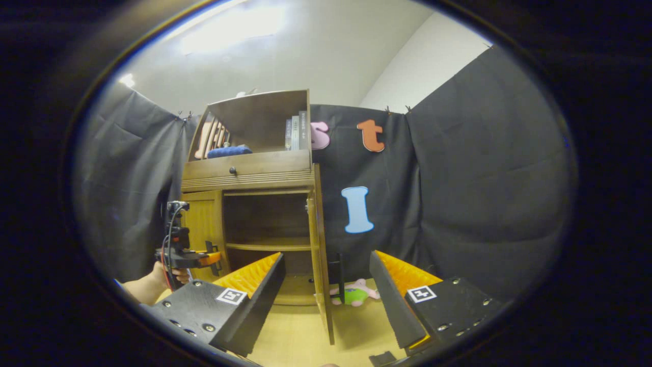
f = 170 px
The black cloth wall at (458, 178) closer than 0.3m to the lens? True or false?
false
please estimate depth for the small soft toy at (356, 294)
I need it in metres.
around 0.531m
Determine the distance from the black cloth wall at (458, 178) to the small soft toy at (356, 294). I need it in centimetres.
around 86.0cm
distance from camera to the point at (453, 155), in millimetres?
around 753mm
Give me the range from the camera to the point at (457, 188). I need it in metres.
around 0.710m
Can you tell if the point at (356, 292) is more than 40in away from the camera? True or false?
false
